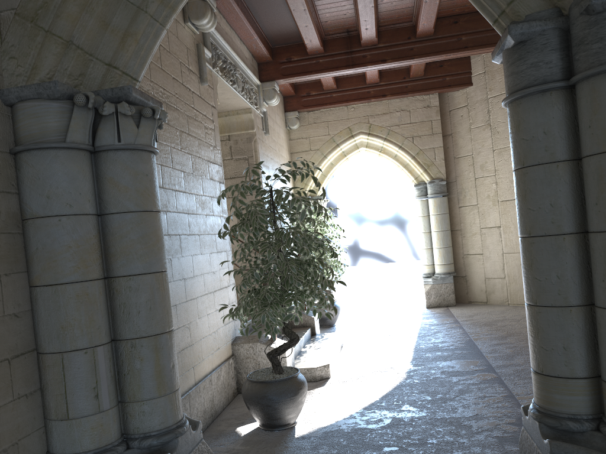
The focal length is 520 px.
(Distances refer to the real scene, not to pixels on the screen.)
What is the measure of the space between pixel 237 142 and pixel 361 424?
3439 millimetres

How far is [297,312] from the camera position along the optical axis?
10.6 ft

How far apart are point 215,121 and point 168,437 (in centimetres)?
281

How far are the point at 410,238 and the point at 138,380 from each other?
766cm

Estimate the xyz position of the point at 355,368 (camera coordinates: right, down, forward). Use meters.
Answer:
(0.44, 0.99, 4.41)

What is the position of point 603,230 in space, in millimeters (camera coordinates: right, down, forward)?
(893, -61, 1559)

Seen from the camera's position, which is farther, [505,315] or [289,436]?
[505,315]

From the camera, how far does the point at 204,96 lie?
394cm

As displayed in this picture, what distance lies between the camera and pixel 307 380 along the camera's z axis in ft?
13.5

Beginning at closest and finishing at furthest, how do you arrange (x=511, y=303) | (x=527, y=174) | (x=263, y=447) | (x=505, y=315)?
(x=527, y=174), (x=263, y=447), (x=505, y=315), (x=511, y=303)

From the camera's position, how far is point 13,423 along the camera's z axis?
5.58 ft

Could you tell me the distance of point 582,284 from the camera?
1665 millimetres

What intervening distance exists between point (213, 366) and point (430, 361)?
1.87 meters

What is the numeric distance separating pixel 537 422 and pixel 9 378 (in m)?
1.76

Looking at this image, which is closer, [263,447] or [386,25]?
[263,447]

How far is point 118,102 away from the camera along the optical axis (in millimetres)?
1902

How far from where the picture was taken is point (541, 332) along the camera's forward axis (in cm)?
174

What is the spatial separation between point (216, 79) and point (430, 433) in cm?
313

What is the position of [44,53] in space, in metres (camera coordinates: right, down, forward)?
(-0.88, -0.67, 1.78)

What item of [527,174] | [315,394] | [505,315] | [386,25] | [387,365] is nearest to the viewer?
[527,174]

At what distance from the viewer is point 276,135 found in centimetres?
662

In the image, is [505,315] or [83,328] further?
[505,315]

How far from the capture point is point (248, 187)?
2.99 metres
